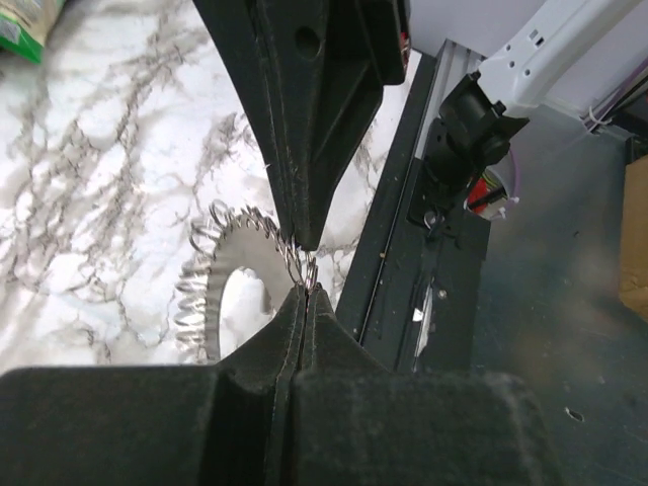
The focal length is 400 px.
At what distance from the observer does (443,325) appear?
450 mm

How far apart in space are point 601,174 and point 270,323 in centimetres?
73.2

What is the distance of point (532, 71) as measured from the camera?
1.237ft

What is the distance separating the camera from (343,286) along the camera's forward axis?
0.446 m

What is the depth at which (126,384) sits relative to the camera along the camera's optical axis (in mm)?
33

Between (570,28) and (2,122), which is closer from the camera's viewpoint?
(570,28)

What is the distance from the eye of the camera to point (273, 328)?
0.337ft

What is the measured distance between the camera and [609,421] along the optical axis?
17.69 inches

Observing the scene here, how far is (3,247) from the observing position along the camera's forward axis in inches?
14.55

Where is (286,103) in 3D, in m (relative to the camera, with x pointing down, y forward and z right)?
(-0.049, 0.134, -0.014)

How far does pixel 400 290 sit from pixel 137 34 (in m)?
0.486

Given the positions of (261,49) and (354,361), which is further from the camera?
(261,49)

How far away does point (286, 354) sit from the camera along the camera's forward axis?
86 millimetres

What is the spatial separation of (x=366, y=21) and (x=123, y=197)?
0.365 m

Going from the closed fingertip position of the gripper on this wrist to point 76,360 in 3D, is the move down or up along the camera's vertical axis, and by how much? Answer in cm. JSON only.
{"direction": "down", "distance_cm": 8.0}

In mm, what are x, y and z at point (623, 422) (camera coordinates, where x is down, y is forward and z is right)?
(202, 454, 343)

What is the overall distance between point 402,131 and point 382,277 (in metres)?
0.243

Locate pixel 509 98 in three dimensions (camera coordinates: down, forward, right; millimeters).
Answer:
(-151, 398, 185)

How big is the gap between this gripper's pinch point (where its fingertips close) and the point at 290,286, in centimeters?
3.4

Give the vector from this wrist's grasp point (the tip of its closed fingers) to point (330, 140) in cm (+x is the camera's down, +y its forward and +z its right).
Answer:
(-6.2, 1.0, 0.8)

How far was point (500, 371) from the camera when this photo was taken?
44.3cm

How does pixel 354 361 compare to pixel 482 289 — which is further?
pixel 482 289

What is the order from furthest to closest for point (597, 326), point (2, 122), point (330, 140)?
point (597, 326) > point (2, 122) > point (330, 140)

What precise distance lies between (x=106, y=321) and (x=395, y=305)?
29.5 centimetres

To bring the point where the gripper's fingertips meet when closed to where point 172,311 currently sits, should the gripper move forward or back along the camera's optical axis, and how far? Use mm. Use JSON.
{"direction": "forward", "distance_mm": 234}

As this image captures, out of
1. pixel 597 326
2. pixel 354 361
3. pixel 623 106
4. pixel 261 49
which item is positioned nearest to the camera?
pixel 354 361

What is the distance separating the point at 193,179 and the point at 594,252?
21.86 inches
